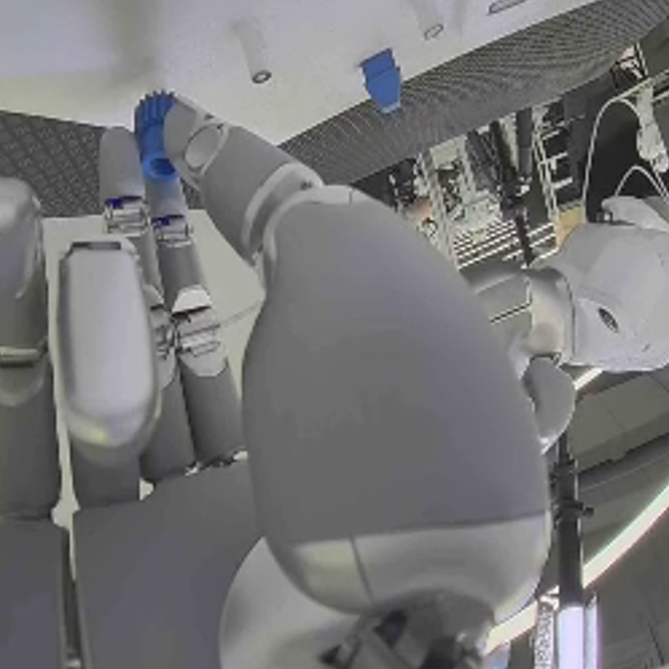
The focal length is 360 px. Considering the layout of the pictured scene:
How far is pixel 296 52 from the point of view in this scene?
0.143 metres

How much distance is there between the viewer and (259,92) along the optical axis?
16.5cm

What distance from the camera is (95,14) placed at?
6.9 centimetres

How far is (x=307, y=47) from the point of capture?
14.2 centimetres

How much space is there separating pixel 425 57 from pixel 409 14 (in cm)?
6.3

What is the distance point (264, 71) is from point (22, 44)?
8.2cm

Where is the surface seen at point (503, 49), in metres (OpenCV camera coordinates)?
(0.144, -0.170, 0.239)

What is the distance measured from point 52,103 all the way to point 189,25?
0.057 metres

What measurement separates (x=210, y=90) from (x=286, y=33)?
0.042 metres

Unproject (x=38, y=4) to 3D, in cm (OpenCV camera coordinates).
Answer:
(-7.3, -6.6, 5.4)

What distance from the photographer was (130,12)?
76 millimetres

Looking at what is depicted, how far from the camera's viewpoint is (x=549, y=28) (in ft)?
0.724

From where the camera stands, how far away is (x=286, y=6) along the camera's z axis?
109mm

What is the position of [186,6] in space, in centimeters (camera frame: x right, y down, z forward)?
(-4.3, -8.1, 8.6)

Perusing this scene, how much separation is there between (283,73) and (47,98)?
0.111m

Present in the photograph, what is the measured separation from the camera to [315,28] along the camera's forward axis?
130mm

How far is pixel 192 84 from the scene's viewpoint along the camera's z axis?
130mm
